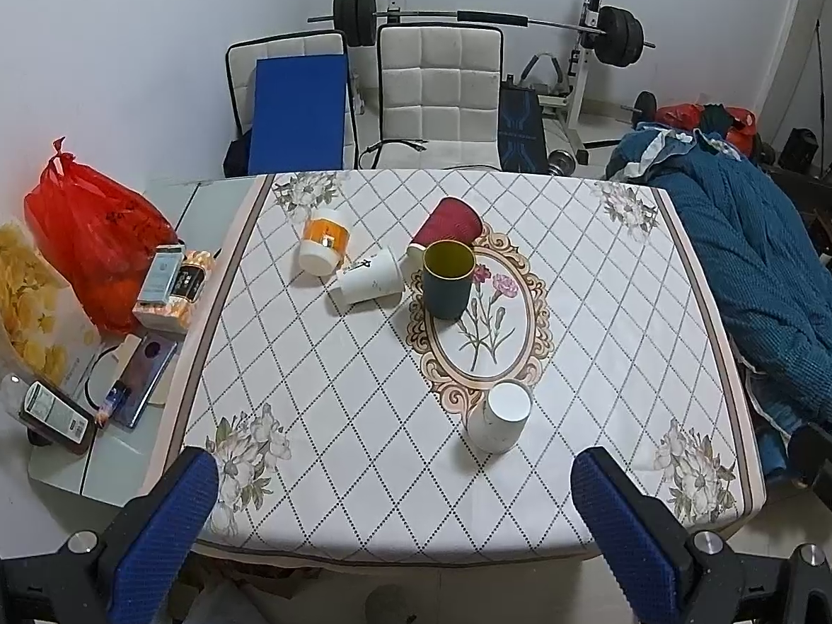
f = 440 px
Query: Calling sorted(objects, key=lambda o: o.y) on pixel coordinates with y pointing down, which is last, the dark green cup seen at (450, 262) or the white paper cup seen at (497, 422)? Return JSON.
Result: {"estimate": "the white paper cup"}
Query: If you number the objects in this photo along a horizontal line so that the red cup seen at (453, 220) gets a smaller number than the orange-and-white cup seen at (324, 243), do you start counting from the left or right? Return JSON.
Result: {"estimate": "right"}
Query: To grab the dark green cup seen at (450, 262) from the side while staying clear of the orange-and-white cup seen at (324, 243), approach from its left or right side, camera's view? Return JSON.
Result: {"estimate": "right"}
